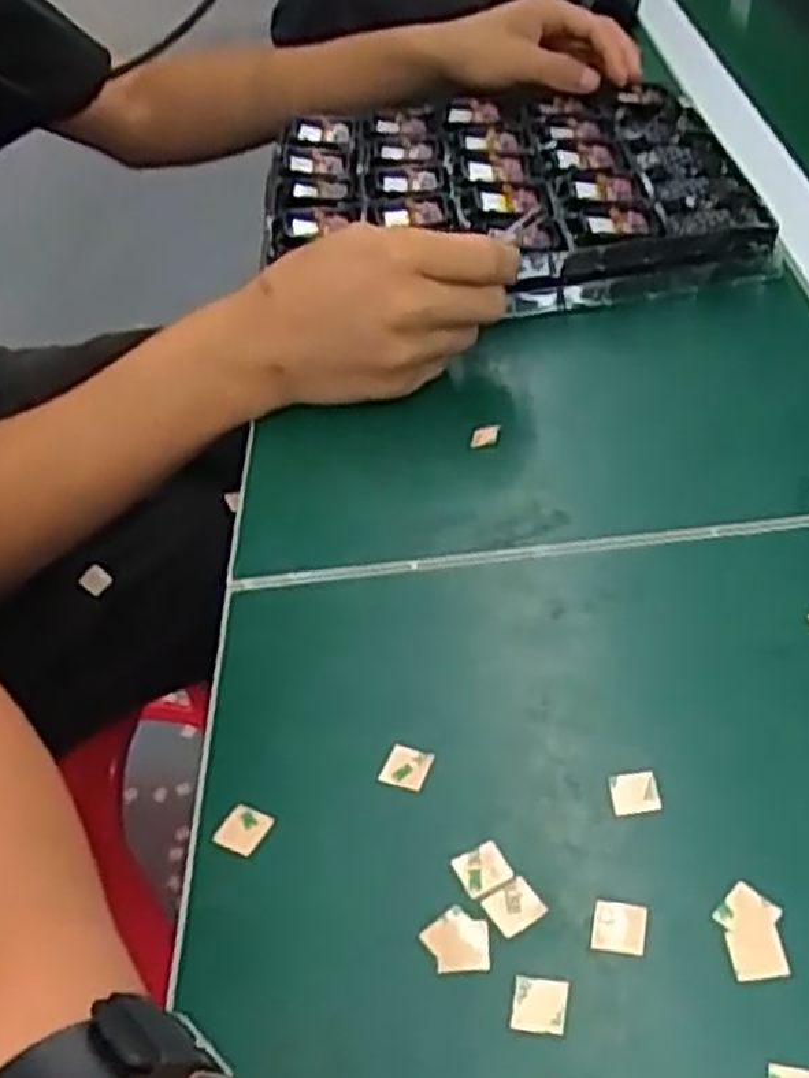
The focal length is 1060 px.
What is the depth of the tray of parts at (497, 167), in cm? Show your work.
Endpoints: (264, 247), (764, 202)
Physical span ~ 31.7 cm
Span in the image = sqrt((764 - 264)**2 + (247 - 202)**2) = 502 px
Distance from the camera = focal length * physical span / span in the image = 1060 * 31.7 / 502 = 66.9 cm
